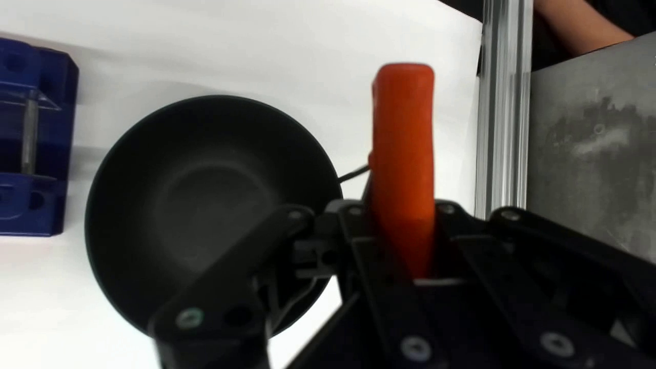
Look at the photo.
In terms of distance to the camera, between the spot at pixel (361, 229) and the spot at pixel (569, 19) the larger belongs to the spot at pixel (569, 19).
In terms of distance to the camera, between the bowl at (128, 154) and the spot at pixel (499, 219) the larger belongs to the bowl at (128, 154).
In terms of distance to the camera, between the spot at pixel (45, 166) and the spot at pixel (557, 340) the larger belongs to the spot at pixel (45, 166).
